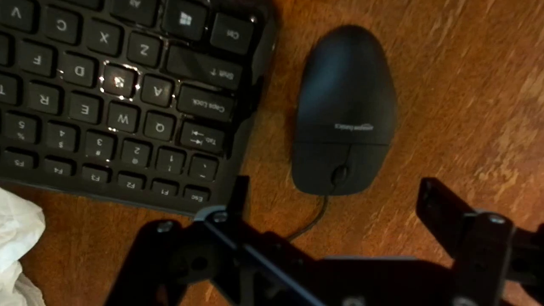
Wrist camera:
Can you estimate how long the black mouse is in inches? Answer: 4.1 in.
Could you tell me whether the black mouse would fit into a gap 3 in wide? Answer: Yes.
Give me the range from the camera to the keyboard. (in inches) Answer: 6.4 in.
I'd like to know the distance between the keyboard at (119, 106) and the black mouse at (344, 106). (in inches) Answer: 4.7 in.
